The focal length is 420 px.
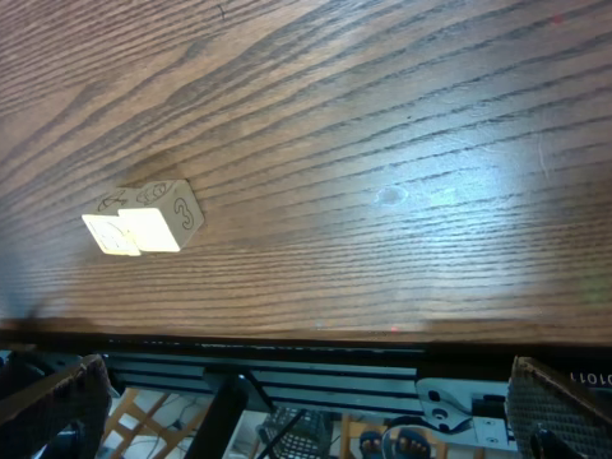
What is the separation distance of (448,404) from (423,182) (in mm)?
153

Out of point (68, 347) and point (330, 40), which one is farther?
point (68, 347)

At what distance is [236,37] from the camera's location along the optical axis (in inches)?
6.94

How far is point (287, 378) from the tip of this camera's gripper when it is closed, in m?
0.219

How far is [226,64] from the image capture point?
186 millimetres

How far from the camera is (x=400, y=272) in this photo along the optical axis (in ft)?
0.753

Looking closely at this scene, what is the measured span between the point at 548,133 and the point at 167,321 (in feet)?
0.994

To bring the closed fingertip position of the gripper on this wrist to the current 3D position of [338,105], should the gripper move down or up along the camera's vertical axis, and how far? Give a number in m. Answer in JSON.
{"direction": "up", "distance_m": 0.089}

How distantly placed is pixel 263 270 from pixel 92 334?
0.794 ft

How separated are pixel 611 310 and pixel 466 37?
0.151 meters

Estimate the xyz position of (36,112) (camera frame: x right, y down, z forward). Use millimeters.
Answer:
(-160, -69, 243)

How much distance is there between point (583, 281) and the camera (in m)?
0.196

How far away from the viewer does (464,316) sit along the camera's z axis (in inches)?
9.26

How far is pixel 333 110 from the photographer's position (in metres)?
0.183

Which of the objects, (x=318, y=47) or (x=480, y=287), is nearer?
(x=318, y=47)

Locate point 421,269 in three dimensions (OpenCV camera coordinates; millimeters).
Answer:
(63, 22, 224)

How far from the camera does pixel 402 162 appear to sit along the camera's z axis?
0.188 metres

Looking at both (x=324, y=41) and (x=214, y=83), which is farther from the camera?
(x=214, y=83)

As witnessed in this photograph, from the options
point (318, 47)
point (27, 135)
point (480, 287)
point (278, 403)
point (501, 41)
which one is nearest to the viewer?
point (501, 41)

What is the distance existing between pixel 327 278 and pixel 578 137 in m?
0.147

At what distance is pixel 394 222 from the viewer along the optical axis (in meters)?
0.210

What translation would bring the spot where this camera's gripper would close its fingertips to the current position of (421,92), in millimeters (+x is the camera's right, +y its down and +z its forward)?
(47, -90, 71)

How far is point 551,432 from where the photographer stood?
0.261 feet

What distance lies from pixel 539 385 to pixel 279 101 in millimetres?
151

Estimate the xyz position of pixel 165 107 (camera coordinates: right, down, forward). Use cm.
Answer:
(-7.2, -6.2, 21.1)

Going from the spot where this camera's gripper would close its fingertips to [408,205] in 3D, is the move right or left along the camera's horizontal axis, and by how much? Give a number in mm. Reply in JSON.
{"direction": "right", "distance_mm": 50}

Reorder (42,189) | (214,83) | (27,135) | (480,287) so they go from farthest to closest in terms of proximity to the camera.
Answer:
1. (42,189)
2. (27,135)
3. (480,287)
4. (214,83)
